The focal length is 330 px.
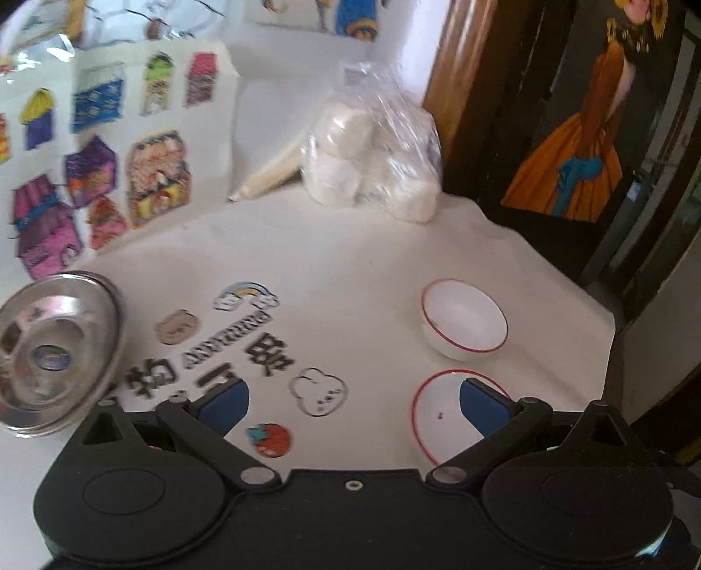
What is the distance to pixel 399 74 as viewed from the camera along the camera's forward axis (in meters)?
0.500

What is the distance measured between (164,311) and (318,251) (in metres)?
0.180

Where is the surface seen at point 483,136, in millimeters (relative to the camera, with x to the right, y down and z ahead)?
(291, -372, 627)

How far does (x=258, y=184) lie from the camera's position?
40.3 cm

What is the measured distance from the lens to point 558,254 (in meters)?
1.100

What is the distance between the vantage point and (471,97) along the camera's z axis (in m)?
0.467

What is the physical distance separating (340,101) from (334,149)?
0.068m

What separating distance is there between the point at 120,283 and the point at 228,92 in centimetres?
24.1

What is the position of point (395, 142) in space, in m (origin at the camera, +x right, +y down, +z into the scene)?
(0.051, -0.197, 0.367)

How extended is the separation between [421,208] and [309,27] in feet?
0.975

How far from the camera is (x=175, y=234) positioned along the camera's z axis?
329mm

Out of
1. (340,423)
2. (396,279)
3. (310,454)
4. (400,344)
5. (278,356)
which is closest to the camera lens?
(310,454)

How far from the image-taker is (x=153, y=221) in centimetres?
32.3

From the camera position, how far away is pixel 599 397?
0.291 meters

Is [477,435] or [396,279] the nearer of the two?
[477,435]

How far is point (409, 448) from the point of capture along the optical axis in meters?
0.226

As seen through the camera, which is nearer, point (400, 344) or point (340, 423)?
point (340, 423)

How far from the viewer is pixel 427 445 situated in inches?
9.04

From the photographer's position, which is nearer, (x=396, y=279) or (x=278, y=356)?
(x=278, y=356)

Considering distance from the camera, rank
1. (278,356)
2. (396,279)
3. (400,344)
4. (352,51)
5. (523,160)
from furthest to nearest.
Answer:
(523,160), (352,51), (396,279), (400,344), (278,356)

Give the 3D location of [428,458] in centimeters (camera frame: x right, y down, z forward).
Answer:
(5.5, 11.5, 22.0)

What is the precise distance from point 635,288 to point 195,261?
2472 mm

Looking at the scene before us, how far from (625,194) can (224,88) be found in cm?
147.5
